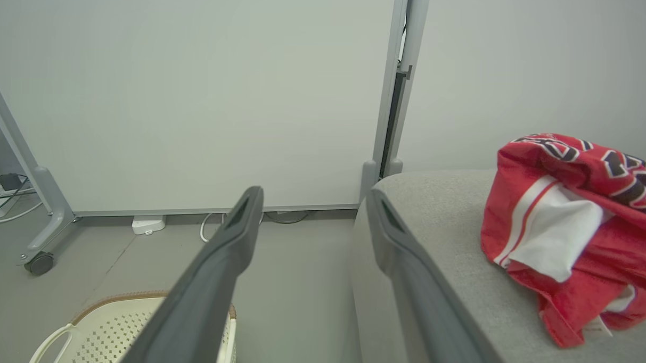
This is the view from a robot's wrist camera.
which of the surface at (126, 228) and the surface at (552, 343) does the camera see from farther away
Tell me briefly.
Answer: The surface at (126, 228) is farther.
Depth estimate for the surface at (83, 115), please. Answer in centimetres. Tell me briefly.
Answer: It's about 62 cm away.
What's the z-distance of the surface at (589, 307) from the camera in centimetres? Tell me briefly.
Answer: Close to 20 cm.
Distance of the surface at (585, 70) from the lens in centimetres? Tell me briefly.
Answer: About 65 cm from the camera.
Work out which of the surface at (161, 341) and the surface at (566, 156) is closer to the camera. Tell me briefly.
Answer: The surface at (161, 341) is the nearer one.
